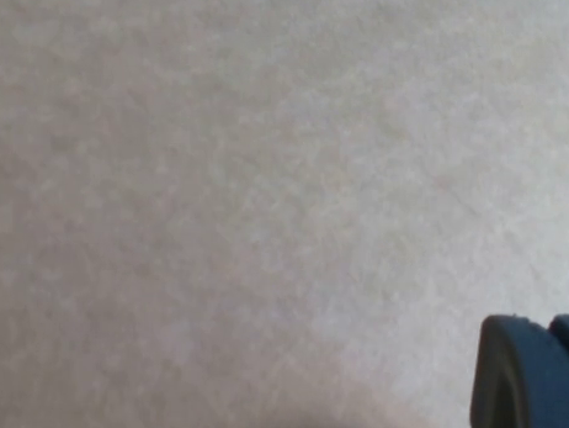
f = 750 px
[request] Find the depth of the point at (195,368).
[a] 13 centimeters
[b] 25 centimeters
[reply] [a]
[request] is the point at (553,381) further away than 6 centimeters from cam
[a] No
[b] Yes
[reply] [b]
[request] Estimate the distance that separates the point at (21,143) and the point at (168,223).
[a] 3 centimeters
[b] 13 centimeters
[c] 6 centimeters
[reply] [a]
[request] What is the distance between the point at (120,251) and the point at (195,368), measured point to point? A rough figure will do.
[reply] 3 centimeters.
